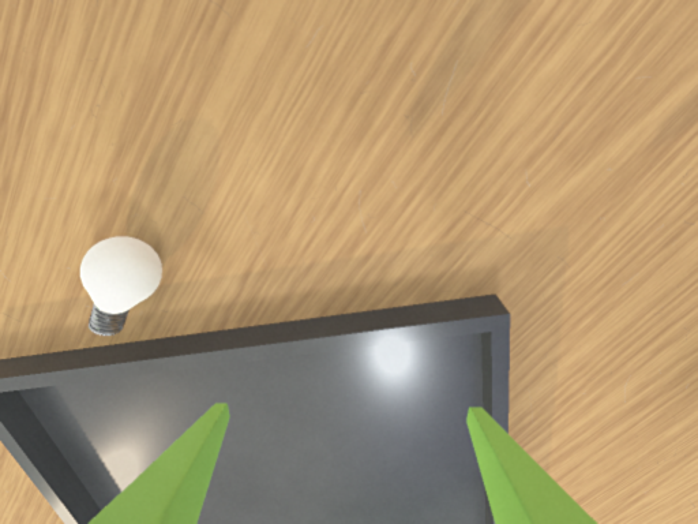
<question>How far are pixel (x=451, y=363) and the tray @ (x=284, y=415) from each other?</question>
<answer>9.6 cm</answer>
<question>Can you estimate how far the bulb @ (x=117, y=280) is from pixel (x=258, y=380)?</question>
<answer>8.5 cm</answer>
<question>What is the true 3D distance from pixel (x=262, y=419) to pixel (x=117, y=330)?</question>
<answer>8.8 cm</answer>
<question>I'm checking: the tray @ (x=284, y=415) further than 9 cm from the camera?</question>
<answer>yep</answer>
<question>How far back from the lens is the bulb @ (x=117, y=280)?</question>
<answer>13.8 cm</answer>
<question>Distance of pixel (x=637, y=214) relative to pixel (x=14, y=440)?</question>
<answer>32.2 cm</answer>
